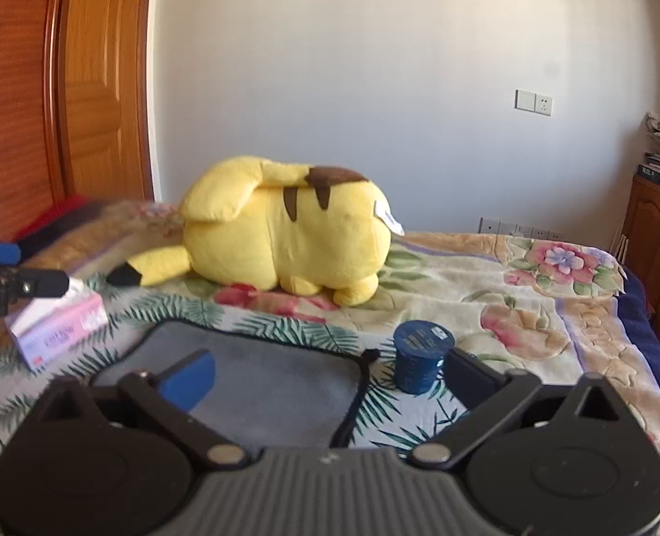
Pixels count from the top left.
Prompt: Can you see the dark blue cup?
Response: yep

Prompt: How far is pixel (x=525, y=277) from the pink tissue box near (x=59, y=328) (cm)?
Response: 81.6 centimeters

